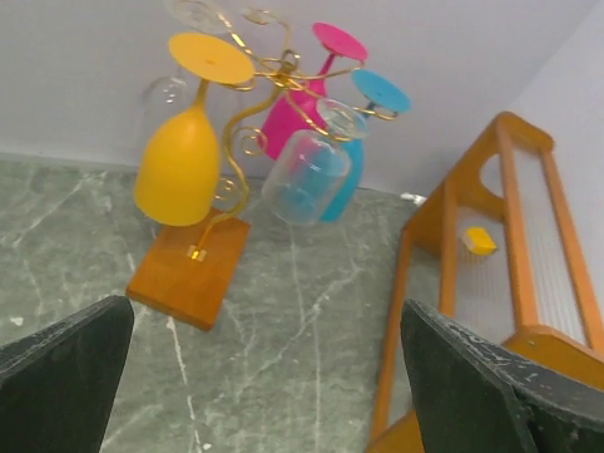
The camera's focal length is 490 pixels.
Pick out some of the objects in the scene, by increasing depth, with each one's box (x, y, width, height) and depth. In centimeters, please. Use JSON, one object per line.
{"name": "yellow wine glass", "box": [134, 33, 120, 193], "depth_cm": 46.5}
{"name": "clear wine glass", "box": [262, 99, 105, 126], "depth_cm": 46.7}
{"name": "clear wine glass", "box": [135, 67, 53, 86], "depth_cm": 52.8}
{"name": "pink wine glass", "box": [262, 23, 106, 136], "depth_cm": 63.4}
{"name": "small yellow block", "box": [461, 227, 36, 29], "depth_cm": 75.2}

